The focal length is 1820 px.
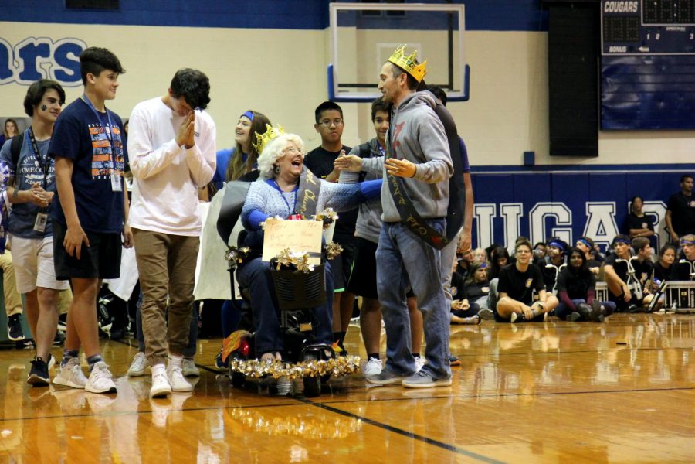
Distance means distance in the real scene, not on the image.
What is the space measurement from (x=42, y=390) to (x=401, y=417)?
2566 millimetres

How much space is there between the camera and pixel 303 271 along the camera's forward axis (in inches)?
335

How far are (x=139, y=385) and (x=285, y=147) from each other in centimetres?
146

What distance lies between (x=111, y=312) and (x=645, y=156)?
1310 cm

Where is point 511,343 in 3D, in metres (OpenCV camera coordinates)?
(1.24, 0.84, 13.72)

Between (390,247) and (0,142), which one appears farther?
(0,142)

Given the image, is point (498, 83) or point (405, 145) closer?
point (405, 145)

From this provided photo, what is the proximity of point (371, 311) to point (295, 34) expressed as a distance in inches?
601

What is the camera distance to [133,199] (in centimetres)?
891

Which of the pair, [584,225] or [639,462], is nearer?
[639,462]

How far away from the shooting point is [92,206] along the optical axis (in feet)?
29.1

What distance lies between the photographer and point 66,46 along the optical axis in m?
23.6

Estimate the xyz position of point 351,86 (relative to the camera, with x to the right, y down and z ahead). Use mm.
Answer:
(51, -1746, 21831)

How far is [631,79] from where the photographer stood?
26493mm

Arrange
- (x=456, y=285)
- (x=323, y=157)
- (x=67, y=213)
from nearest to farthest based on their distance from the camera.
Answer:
1. (x=67, y=213)
2. (x=323, y=157)
3. (x=456, y=285)

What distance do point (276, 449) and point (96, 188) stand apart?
3.04 m

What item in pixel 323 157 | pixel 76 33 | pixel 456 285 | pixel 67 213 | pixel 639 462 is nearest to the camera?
pixel 639 462

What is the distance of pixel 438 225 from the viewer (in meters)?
8.69

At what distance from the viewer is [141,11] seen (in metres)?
24.1

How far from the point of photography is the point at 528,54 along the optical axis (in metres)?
26.5

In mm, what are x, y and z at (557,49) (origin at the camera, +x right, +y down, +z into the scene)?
(3033, -2632, 26229)

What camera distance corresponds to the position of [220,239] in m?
10.8

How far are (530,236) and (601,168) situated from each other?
1.54 meters
